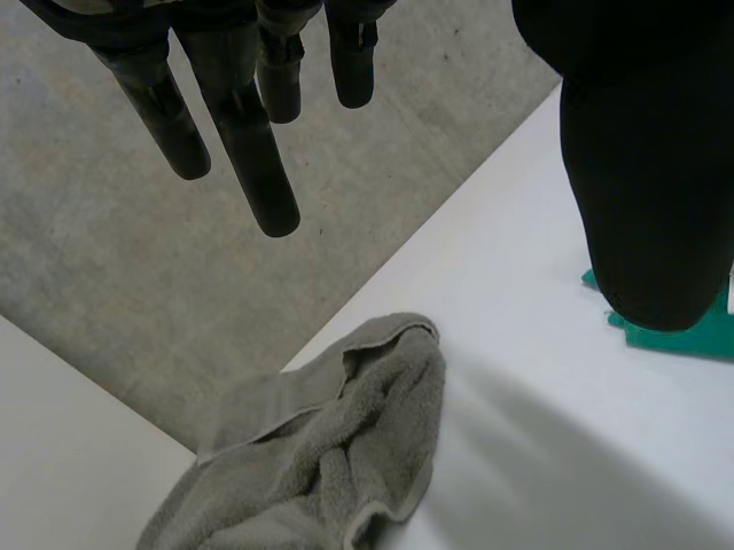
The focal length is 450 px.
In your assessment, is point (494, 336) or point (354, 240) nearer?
point (494, 336)

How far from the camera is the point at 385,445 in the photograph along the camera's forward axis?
1.058 feet

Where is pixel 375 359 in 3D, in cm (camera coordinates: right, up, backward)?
(0.7, -7.2, -40.4)

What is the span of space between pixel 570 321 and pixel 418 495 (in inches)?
5.84

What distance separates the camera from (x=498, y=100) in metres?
0.680

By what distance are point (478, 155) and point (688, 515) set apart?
1.920 ft

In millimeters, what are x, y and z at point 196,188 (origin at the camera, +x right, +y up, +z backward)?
(-228, 121, -598)

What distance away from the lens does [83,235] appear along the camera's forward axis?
0.574 metres

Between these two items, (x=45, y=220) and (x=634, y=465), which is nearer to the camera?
(x=634, y=465)

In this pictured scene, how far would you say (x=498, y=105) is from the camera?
681 mm

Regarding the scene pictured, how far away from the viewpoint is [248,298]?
25.18 inches

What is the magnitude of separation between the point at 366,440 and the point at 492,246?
0.231 meters

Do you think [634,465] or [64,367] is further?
[64,367]

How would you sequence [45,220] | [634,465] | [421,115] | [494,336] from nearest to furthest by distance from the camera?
[634,465]
[494,336]
[45,220]
[421,115]

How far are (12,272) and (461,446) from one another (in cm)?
58.9

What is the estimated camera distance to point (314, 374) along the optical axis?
19.17 inches

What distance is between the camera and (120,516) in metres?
0.474

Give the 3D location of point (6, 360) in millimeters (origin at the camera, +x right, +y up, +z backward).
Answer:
(-414, -93, -510)

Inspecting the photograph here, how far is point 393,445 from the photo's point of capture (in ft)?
1.035

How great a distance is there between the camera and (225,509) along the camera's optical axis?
342mm

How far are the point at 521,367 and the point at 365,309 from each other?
31.3 cm

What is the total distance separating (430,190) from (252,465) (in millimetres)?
457

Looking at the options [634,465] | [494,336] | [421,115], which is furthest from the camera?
[421,115]
